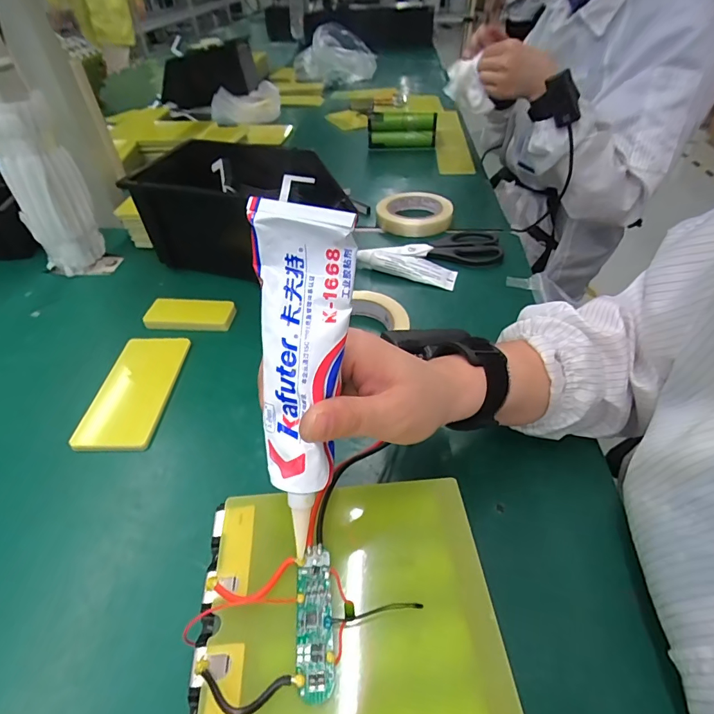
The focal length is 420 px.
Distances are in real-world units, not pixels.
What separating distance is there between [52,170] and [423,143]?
2.194ft

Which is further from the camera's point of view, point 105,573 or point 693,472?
point 105,573

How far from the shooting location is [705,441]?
23.6 centimetres

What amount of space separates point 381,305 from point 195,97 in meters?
1.074

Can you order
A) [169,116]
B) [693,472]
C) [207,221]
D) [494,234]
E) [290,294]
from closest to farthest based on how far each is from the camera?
[290,294] < [693,472] < [207,221] < [494,234] < [169,116]

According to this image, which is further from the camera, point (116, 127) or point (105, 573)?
point (116, 127)

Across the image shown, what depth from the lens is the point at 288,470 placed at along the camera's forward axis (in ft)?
0.675

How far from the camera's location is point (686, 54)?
604 mm

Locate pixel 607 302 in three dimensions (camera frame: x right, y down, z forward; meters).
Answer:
(0.200, -0.044, 0.341)

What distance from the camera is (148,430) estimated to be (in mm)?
383

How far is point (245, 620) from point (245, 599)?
0.036 feet

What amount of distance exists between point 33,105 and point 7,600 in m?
0.488

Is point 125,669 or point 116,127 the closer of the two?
point 125,669

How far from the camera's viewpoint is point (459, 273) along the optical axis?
0.541 metres

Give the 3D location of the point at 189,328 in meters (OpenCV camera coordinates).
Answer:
(-0.187, -0.033, 0.473)

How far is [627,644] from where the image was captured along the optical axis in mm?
262

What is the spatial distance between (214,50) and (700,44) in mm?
1001

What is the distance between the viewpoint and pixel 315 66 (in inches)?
50.44

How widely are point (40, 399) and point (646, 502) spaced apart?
1.701 ft

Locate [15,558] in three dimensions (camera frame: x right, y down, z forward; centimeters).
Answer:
(-24.9, 14.7, 30.9)

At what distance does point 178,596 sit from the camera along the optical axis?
0.289 m

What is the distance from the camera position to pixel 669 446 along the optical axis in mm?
257

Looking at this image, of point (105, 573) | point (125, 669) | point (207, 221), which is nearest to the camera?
point (125, 669)
